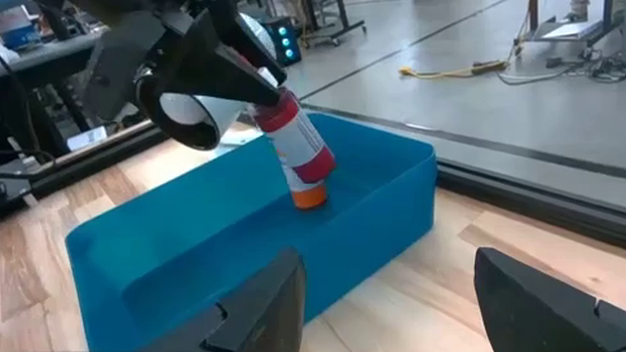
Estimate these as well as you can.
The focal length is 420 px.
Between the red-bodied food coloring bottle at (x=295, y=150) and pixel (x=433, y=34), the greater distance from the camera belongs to pixel (x=433, y=34).
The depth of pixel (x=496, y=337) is 9 cm.
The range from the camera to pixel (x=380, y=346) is 25 cm.
